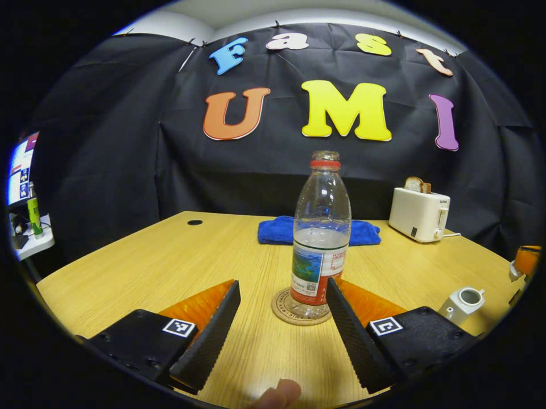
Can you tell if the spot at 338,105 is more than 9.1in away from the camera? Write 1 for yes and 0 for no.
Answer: 1
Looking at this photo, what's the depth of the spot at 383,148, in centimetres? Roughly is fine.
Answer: 53cm.
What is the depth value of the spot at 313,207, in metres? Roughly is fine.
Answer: 0.16m.
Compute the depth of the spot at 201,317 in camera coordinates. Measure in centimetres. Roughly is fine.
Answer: 8cm.
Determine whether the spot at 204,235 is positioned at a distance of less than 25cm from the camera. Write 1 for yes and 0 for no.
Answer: 0
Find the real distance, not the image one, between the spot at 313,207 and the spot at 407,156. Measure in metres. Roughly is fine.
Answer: 0.59m.
